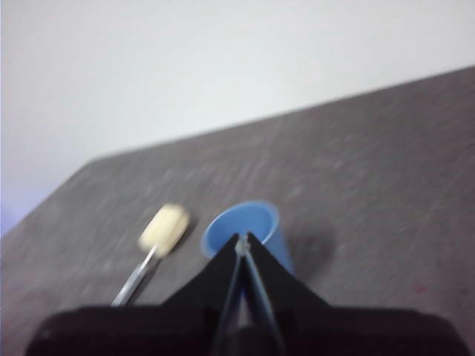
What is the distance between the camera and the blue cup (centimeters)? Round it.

Close to 37 centimeters.

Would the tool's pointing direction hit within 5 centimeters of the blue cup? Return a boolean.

False

